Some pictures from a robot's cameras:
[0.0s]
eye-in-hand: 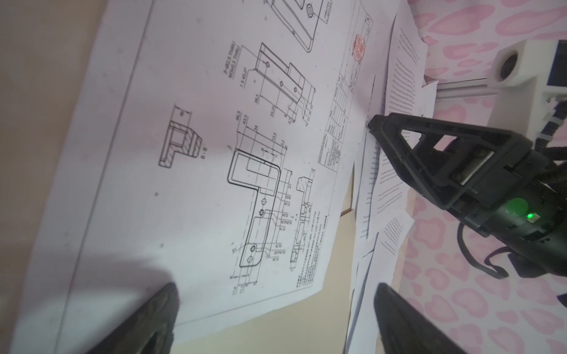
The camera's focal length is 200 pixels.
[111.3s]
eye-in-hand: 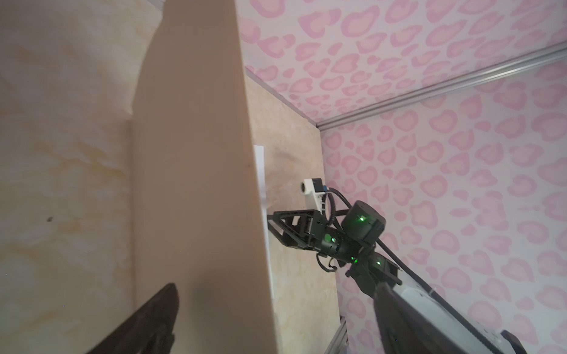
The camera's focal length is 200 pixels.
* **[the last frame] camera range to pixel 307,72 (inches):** 22.1
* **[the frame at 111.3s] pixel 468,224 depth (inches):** 25.8
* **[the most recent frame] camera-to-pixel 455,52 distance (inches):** 22.0
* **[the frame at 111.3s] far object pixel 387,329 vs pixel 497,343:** pixel 497,343
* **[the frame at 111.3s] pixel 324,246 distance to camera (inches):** 16.1
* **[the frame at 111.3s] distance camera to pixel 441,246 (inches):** 27.0
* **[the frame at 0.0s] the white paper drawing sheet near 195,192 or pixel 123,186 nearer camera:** pixel 123,186
